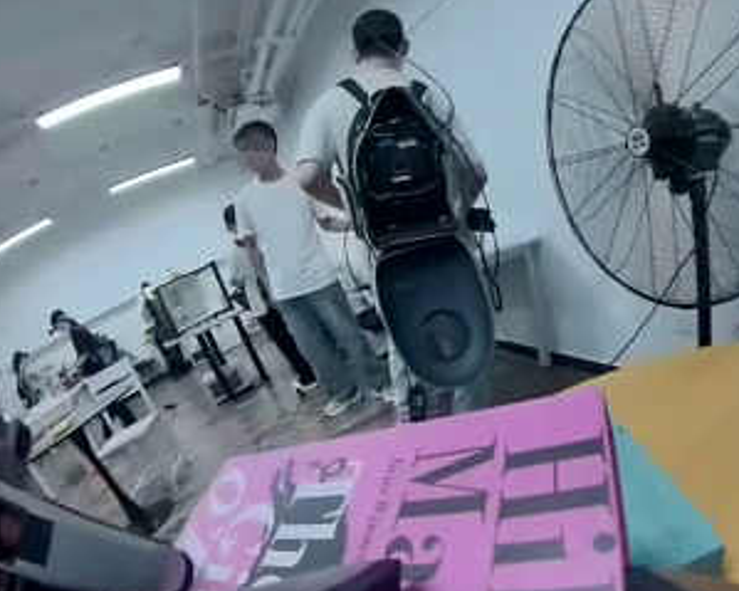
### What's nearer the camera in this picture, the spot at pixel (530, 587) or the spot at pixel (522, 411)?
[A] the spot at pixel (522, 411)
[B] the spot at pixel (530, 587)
[B] the spot at pixel (530, 587)

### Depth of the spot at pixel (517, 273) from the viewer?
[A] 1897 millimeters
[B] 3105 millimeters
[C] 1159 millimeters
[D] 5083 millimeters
[A] 1897 millimeters

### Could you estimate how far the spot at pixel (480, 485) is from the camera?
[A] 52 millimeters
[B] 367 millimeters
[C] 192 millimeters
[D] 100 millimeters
[D] 100 millimeters

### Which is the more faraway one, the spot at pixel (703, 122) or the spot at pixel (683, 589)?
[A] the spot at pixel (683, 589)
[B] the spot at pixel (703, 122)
[B] the spot at pixel (703, 122)

